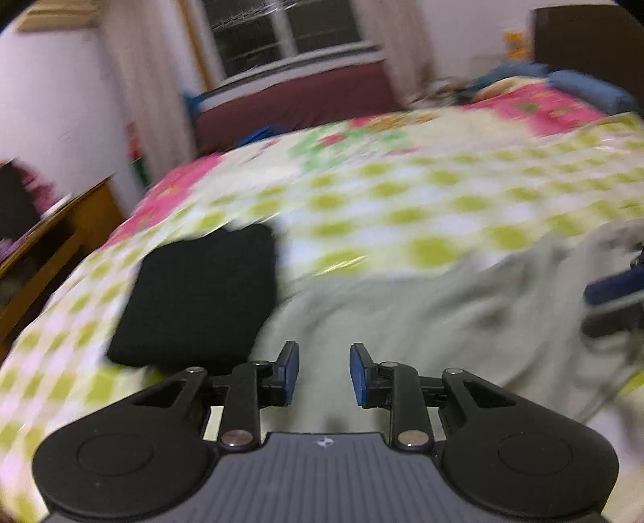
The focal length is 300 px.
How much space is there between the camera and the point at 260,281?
308 mm

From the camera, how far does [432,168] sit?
0.55m

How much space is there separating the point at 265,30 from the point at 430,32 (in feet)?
4.41

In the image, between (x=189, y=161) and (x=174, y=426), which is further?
(x=189, y=161)

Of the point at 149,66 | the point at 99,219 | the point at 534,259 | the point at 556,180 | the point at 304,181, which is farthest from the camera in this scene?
the point at 149,66

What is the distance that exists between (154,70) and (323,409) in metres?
2.60

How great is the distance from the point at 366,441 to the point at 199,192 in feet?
2.87

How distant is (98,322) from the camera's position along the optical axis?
404 millimetres

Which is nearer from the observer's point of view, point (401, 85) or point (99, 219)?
point (99, 219)

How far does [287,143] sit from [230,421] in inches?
44.39

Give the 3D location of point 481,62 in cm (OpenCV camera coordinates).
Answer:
(123.5, -169.5, 164.7)

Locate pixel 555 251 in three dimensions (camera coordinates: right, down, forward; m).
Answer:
(0.242, -0.030, 0.246)

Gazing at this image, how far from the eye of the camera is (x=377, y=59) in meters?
1.80

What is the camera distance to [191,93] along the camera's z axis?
1932 mm

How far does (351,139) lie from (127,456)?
956mm

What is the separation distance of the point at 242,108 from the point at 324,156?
1.60 metres

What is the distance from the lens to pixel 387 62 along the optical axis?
173.1 cm

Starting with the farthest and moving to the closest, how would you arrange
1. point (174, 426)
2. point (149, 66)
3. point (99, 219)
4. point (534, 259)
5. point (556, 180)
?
point (149, 66), point (99, 219), point (556, 180), point (534, 259), point (174, 426)

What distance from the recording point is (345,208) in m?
0.48

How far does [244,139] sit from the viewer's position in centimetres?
191.4

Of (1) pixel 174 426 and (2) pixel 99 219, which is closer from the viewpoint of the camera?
(1) pixel 174 426

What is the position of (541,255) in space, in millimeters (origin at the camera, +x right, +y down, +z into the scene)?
(220, -25, 246)

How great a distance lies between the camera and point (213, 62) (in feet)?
6.32
